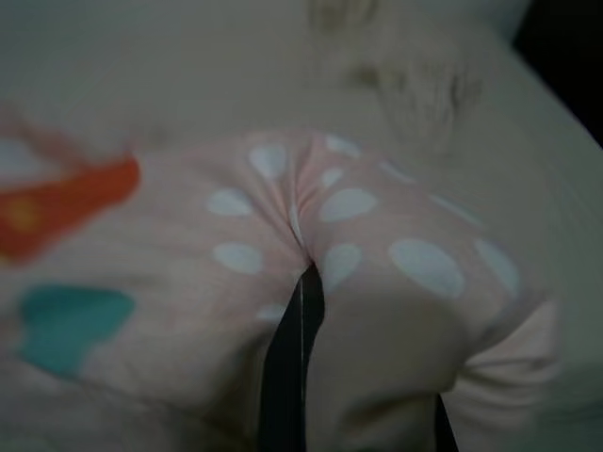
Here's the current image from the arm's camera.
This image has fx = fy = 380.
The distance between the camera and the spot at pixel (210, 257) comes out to 10.8 cm.
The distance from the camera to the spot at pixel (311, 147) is 12.5 cm.
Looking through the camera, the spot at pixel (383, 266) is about 7.6 cm away.
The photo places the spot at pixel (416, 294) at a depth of 7.6 cm.
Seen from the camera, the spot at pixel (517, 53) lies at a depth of 102.9 cm.
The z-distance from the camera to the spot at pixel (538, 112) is 79.2 cm.
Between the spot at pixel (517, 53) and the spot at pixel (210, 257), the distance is 118.4 cm.
